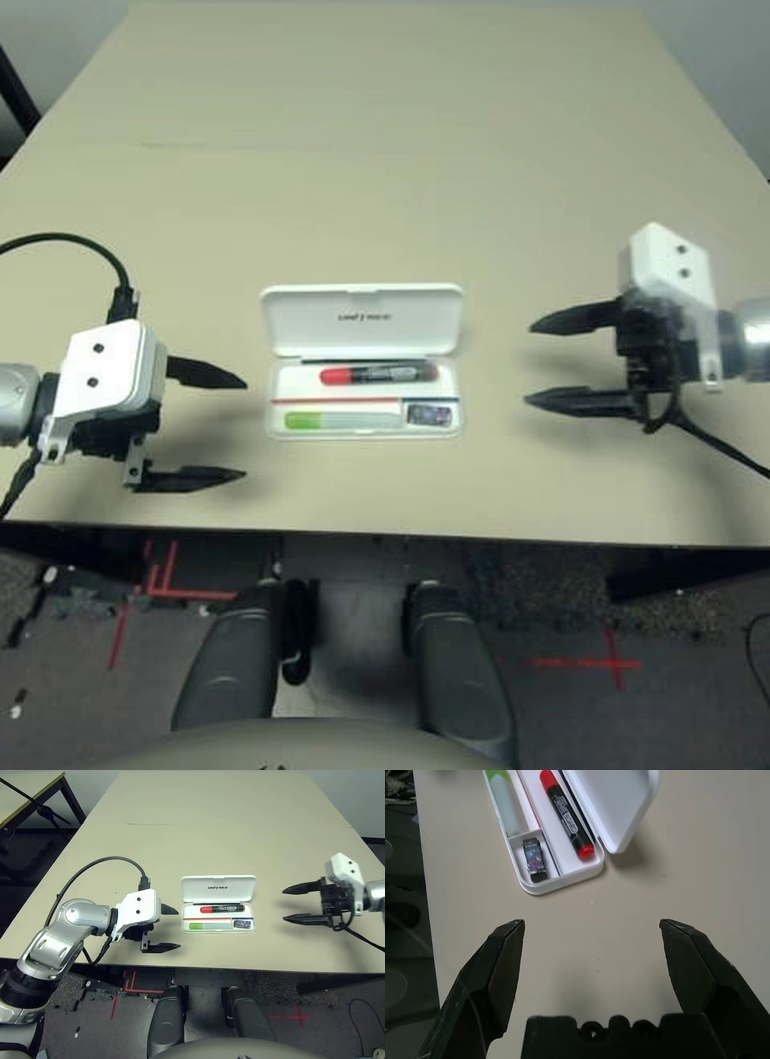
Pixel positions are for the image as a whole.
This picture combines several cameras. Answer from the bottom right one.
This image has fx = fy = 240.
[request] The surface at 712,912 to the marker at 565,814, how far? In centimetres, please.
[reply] Approx. 17.0 cm.
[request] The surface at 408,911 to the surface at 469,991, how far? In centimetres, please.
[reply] Approx. 114.2 cm.
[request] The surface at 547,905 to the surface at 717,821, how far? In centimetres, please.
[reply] Approx. 20.2 cm.
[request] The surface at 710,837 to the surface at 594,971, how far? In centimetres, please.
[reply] Approx. 18.4 cm.
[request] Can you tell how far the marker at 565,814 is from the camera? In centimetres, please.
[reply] Approx. 24.4 cm.
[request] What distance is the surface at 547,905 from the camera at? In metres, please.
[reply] Approx. 0.223 m.
